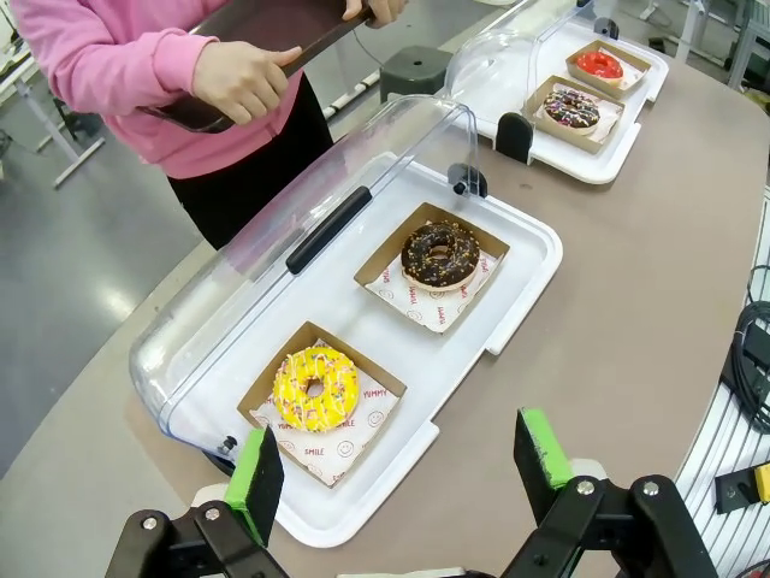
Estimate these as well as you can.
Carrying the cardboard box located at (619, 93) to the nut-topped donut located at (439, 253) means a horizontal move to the left in the frame.
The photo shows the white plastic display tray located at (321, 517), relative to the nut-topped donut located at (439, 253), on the left.
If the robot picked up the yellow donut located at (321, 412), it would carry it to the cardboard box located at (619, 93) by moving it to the right in the frame.
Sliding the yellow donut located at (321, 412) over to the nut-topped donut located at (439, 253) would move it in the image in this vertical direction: up.
